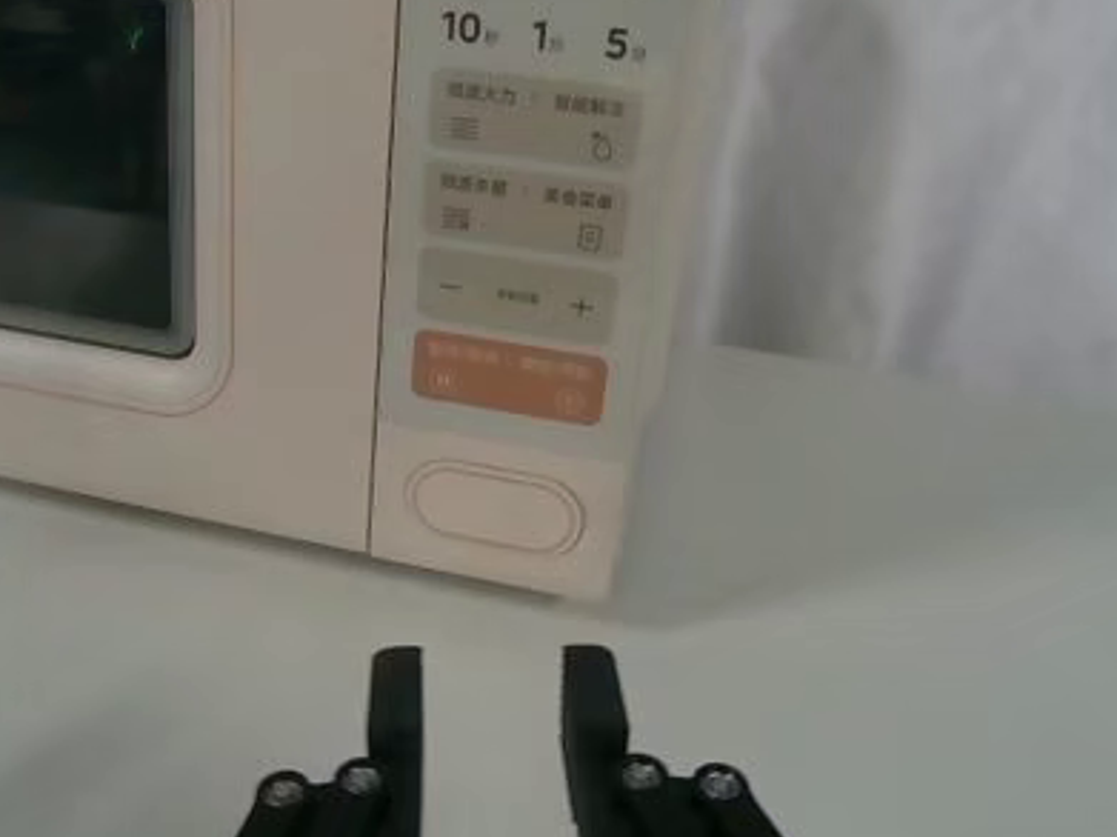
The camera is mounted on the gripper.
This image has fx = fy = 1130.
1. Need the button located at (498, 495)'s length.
That's around 5.5 centimetres.
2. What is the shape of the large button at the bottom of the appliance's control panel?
The button is an elongated oval with rounded ends.
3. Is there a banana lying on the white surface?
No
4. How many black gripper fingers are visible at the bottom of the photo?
Two
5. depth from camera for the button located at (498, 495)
Depth: 35.6 centimetres.
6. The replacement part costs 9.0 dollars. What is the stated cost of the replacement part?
9.0 dollars
